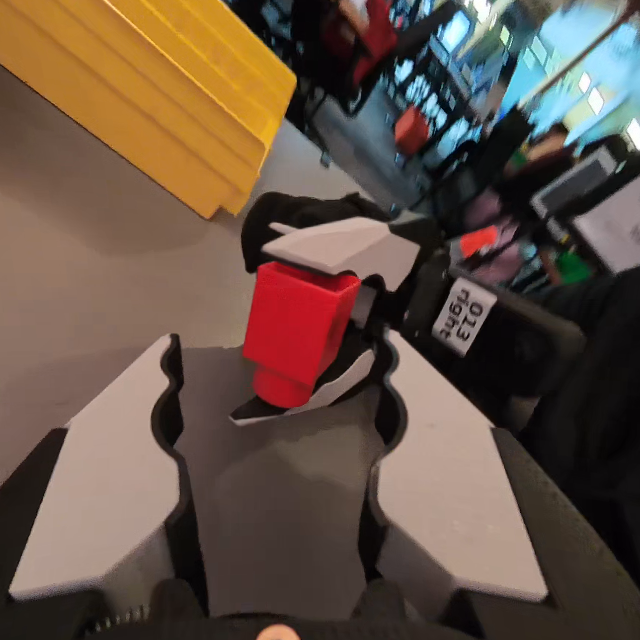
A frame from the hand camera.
further back: the surface at (x=197, y=577) or the surface at (x=17, y=118)	The surface at (x=17, y=118).
further back: the surface at (x=375, y=470) or the surface at (x=209, y=200)	The surface at (x=209, y=200).
further back: the surface at (x=100, y=472) or the surface at (x=364, y=371)	The surface at (x=364, y=371).
viewer distance to the surface at (x=357, y=619)	2 inches.
3D dist the surface at (x=17, y=118) to the surface at (x=364, y=371)	13 inches.
distance between the surface at (x=209, y=200) and the surface at (x=357, y=619)	15 inches.
real distance the surface at (x=100, y=472) to the surface at (x=375, y=470)	2 inches.
